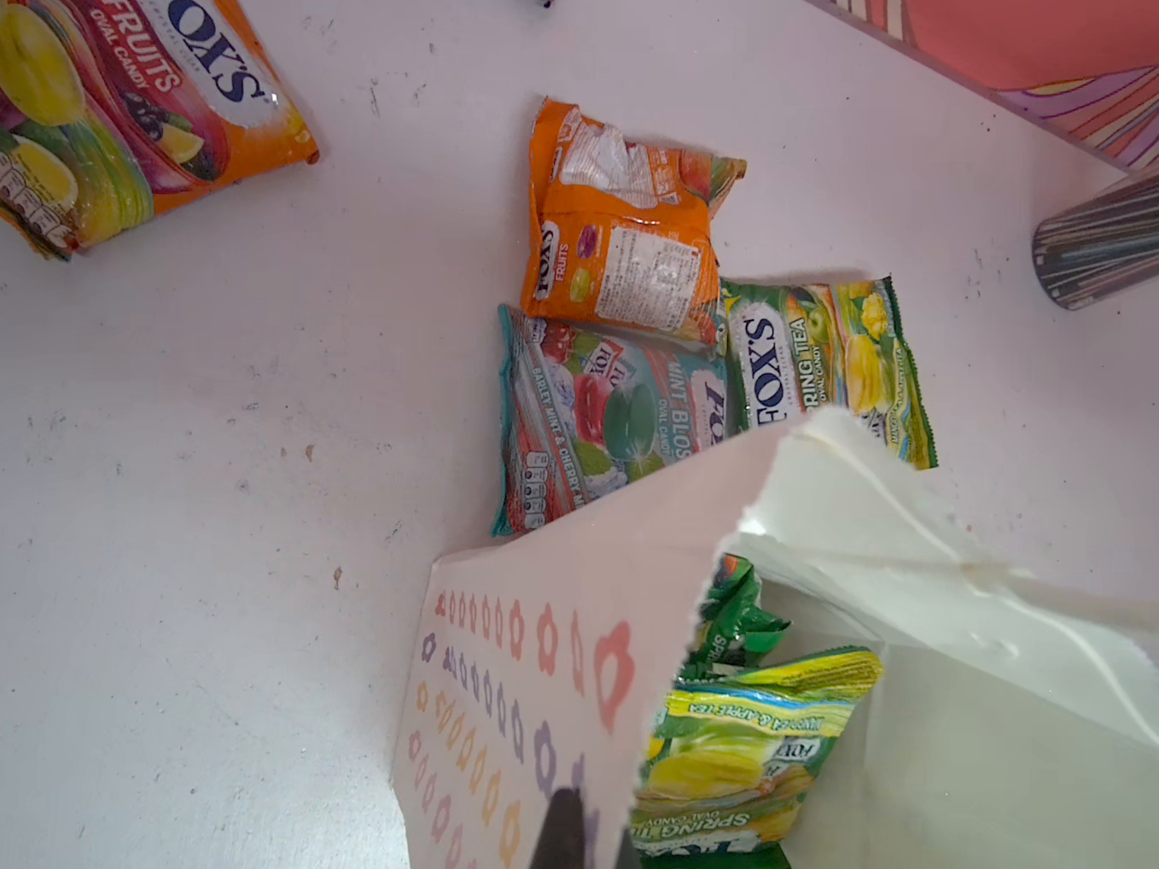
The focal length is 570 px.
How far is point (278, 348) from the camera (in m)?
0.304
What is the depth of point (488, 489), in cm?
33.3
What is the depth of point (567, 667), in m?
0.097
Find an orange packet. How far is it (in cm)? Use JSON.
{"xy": [621, 199], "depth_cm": 33.4}
